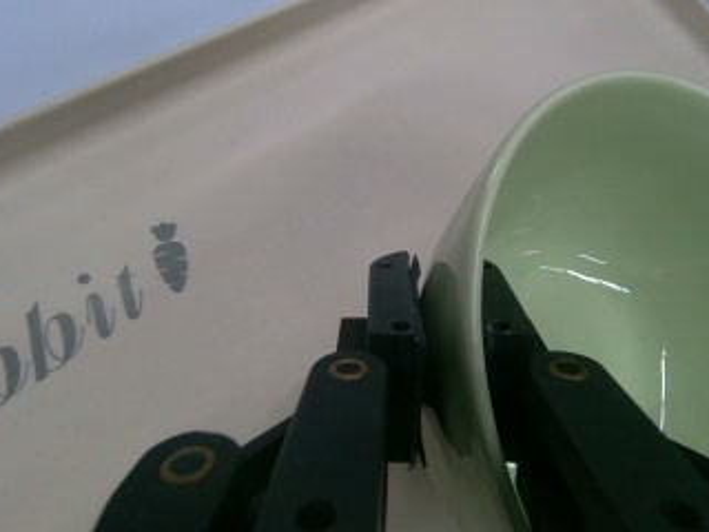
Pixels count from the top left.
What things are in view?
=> A bowl, a tray and gripper fingers.
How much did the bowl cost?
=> The photo can't tell me that.
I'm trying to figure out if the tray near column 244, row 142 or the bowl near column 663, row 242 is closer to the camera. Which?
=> The bowl.
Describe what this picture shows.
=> A black gripper holds the rim of a light green bowl over a pale tray printed with grey lettering and a small carrot.
